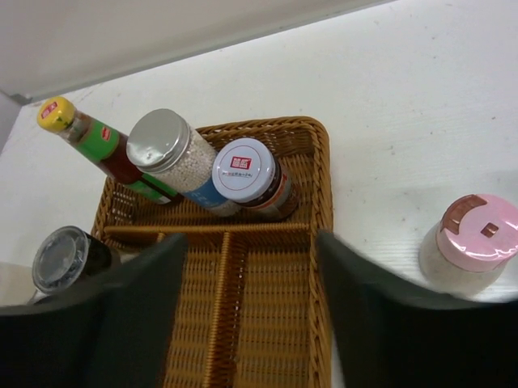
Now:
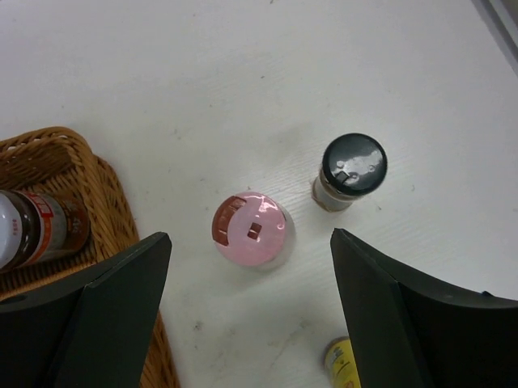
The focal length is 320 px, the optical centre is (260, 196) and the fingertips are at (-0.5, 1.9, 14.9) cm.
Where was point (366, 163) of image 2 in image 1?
out of view
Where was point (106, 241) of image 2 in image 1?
[324, 210]
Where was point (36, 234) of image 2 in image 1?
[275, 187]
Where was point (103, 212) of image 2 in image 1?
[327, 187]
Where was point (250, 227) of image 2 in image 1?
[485, 226]
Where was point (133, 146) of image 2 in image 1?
[350, 151]
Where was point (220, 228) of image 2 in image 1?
[453, 218]
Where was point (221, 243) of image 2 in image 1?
[450, 230]
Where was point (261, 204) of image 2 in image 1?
[502, 209]
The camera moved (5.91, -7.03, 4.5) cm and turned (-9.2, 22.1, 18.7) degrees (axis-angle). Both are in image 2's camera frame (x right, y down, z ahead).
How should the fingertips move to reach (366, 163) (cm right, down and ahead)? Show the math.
In image 1: out of view, so can't triangulate
Depth by eye ≈ 20.1 cm
Right of the camera = (x - centre x) * depth / focal length = (366 - 260) * 20.1 / 320 = 6.7 cm
Down from the camera = (y - centre y) * depth / focal length = (163 - 196) * 20.1 / 320 = -2.1 cm
From the fingertips = (right, down, depth) - fingertips = (6.7, -2.1, 20.1) - (-0.5, 1.9, 14.9) = (7.2, -4.0, 5.2) cm
Would the fingertips close on that exact spot? no
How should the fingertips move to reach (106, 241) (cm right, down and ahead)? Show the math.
In image 1: (324, 210)
Lens distortion: small
With the camera's turn undone = (324, 210) rotated by (9.2, -22.1, -18.7) degrees = (194, 158)
Disparity in x = 194 - 106 = 88 px
Pixels from centre = 194 - 260 = -66 px
Depth = (focal length * move right - pixels from centre * move ahead) / disparity = (320 * 5.91 - (-66) * 4.5) / 88 = (1891.2 - (-297)) / 88 = 2188.2 / 88 = 24.9 cm
Right of the camera = (x - centre x) * depth / focal length = (106 - 260) * 24.9 / 320 = -12.0 cm
Down from the camera = (y - centre y) * depth / focal length = (241 - 196) * 24.9 / 320 = 3.5 cm
From the fingertips = (right, down, depth) - fingertips = (-12.0, 3.5, 24.9) - (-0.5, 1.9, 14.9) = (-11.5, 1.6, 10.0) cm
Would the fingertips close on that exact spot? no
